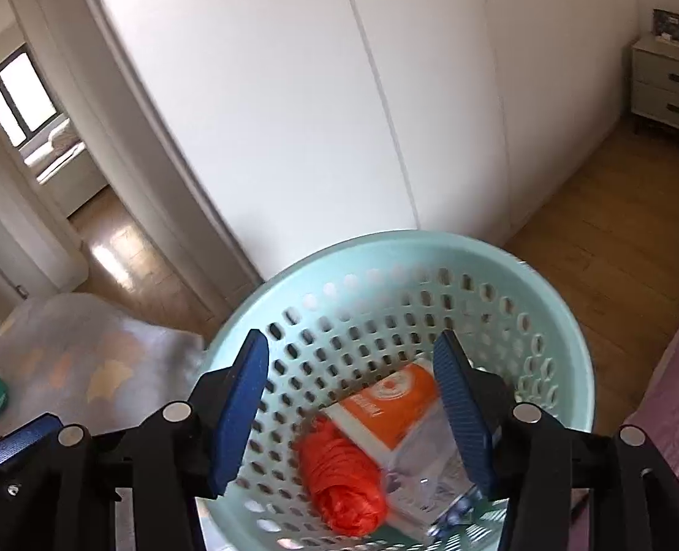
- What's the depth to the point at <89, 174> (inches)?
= 120.5
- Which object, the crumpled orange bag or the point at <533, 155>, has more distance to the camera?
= point at <533, 155>
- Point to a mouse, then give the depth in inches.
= Not in the image.
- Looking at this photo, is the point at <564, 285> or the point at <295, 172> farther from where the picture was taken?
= point at <564, 285>
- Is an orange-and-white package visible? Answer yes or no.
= Yes.
